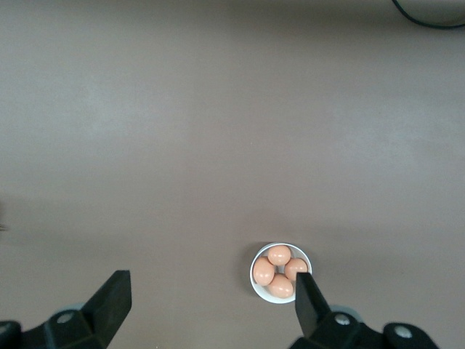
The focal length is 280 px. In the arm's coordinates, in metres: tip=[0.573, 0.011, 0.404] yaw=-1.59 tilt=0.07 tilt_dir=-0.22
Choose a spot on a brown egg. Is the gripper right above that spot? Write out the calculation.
Brown egg: at (296, 265)
Spot straight below the gripper: (224, 197)
Gap right in the image ~ 0.135 m
Gap up in the image ~ -0.129 m
Image right, in the arm's axes = (cos(yaw), sin(yaw)) = (cos(-1.59), sin(-1.59)) = (-0.019, -1.000)
Image up, in the arm's axes = (-sin(yaw), cos(yaw)) = (1.000, -0.019)
Move = gap right * image right + gap up * image up = 0.135 * (-0.019, -1.000) + (-0.129) * (1.000, -0.019) = (-0.132, -0.133) m
New position = tip + move = (0.573, 0.011) + (-0.132, -0.133) = (0.441, -0.122) m
Length of the move = sqrt((-0.132)**2 + (-0.133)**2) = 0.187 m
Lined up (within 0.02 m)? 0.187 >= 0.02, so no
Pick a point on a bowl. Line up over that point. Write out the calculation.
Bowl: at (262, 291)
Spot straight below the gripper: (224, 197)
Gap right in the image ~ 0.070 m
Gap up in the image ~ -0.179 m
Image right, in the arm's axes = (cos(yaw), sin(yaw)) = (cos(-1.59), sin(-1.59)) = (-0.019, -1.000)
Image up, in the arm's axes = (-sin(yaw), cos(yaw)) = (1.000, -0.019)
Move = gap right * image right + gap up * image up = 0.070 * (-0.019, -1.000) + (-0.179) * (1.000, -0.019) = (-0.180, -0.067) m
New position = tip + move = (0.573, 0.011) + (-0.180, -0.067) = (0.393, -0.056) m
Length of the move = sqrt((-0.180)**2 + (-0.067)**2) = 0.192 m
Already lined up (within 0.02 m)? 0.192 >= 0.02, so no
